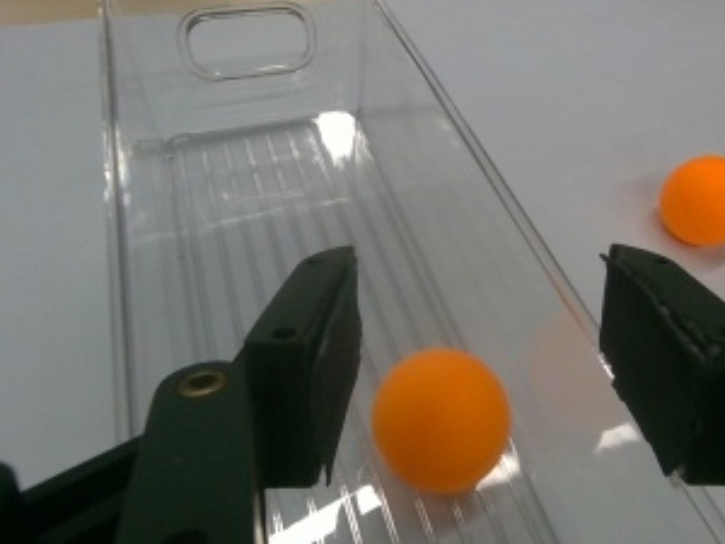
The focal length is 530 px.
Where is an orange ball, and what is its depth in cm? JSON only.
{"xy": [443, 402], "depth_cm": 14.0}
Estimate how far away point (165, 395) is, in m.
0.065
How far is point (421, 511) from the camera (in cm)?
16.2
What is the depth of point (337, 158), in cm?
25.1
